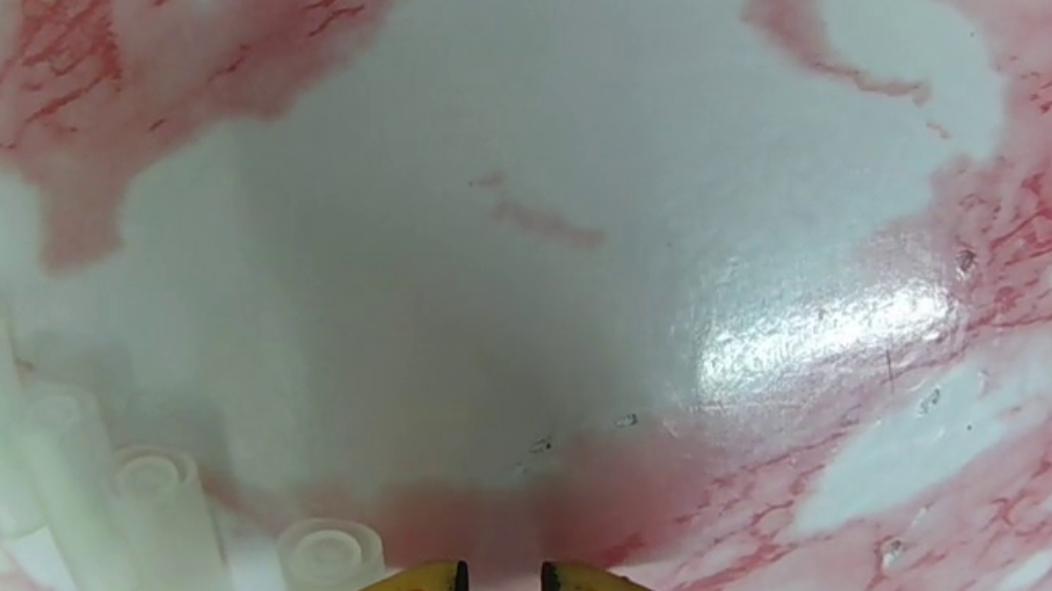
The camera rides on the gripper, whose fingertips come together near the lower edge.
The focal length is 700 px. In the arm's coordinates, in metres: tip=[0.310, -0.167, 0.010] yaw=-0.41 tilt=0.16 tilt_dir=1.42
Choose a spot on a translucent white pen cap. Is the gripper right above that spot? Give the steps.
Translucent white pen cap: at (332, 557)
Going straight down, the gripper lands at: (523, 559)
Offset right in the image ≈ -0.029 m
Offset up in the image ≈ -0.001 m
Image right, in the arm's axes = (cos(yaw), sin(yaw)) = (cos(-0.41), sin(-0.41)) = (0.917, -0.399)
Image up, in the arm's axes = (-sin(yaw), cos(yaw)) = (0.399, 0.917)
Move = offset right × image right + offset up × image up = -0.029 × (0.917, -0.399) + (-0.001) × (0.399, 0.917) = (-0.027, 0.011) m
New position = tip + move = (0.310, -0.167) + (-0.027, 0.011) = (0.283, -0.156) m
Distance to move = √((-0.027)² + 0.011²) = 0.029 m
Lined up (within 0.02 m)? 0.029 ≥ 0.02, so no
